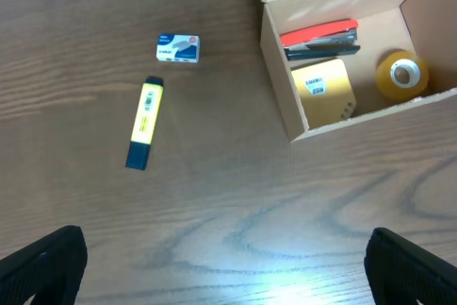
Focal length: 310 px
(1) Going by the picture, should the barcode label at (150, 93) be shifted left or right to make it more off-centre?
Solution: left
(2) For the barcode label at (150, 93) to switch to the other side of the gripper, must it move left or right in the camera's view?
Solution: right
